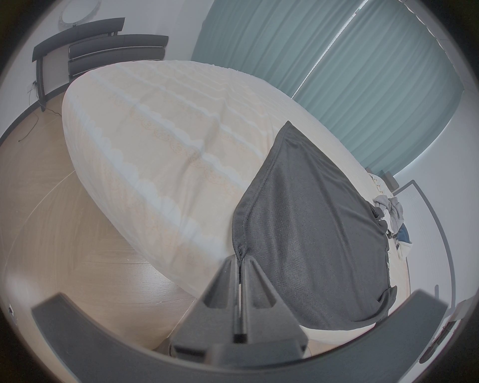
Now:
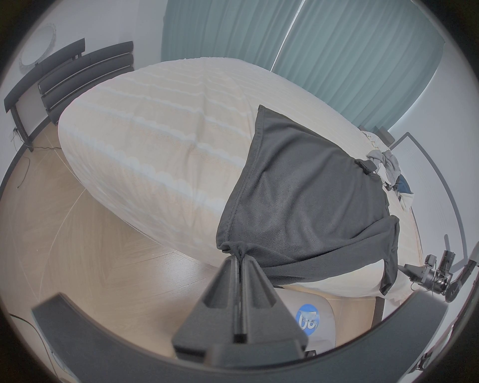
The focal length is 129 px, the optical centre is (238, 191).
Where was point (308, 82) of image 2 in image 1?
[326, 116]
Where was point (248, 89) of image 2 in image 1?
[270, 109]
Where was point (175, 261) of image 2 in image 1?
[150, 273]
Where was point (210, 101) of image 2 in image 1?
[229, 110]
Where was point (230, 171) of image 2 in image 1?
[237, 200]
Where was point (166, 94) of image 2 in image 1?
[184, 90]
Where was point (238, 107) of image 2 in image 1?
[258, 124]
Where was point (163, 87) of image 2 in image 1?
[183, 83]
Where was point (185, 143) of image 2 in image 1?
[187, 149]
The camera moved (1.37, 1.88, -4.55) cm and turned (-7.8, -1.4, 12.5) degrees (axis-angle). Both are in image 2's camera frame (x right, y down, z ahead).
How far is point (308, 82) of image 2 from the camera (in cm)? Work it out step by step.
In image 1: (326, 116)
Lens distortion: too large to triangulate
Depth by eye ≈ 109.3 cm
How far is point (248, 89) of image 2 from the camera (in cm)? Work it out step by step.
In image 1: (270, 109)
Lens distortion: too large to triangulate
Depth by eye ≈ 37.4 cm
